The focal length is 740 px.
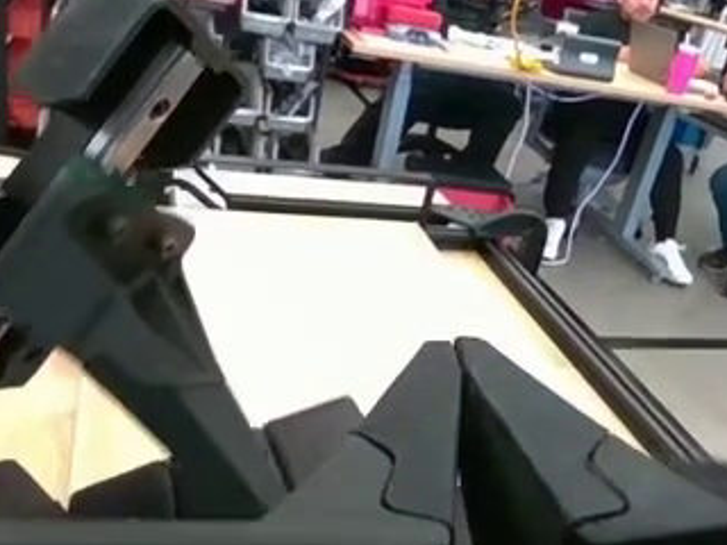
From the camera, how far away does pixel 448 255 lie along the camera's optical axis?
0.78m

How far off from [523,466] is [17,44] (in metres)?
2.56

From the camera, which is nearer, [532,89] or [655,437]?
[655,437]

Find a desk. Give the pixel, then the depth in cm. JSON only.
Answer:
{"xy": [648, 91], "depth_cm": 247.6}

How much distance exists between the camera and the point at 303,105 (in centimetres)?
228.0

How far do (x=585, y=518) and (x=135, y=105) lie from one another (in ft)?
0.44

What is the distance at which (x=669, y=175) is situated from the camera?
115.37 inches

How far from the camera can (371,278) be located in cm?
70.3

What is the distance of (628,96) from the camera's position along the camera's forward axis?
8.016 feet

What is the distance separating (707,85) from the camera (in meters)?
2.73

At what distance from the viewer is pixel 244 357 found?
1.813 feet

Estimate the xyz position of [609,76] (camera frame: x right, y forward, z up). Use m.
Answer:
(0.868, 2.527, 0.691)

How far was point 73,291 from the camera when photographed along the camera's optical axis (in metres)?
0.15

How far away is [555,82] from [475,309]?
1.88 meters

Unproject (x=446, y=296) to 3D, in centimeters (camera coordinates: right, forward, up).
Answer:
(7.9, 69.8, -2.2)

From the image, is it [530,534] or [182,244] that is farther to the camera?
[182,244]

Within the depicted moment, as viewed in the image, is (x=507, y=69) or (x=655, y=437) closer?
(x=655, y=437)

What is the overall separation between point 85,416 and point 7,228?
0.34m
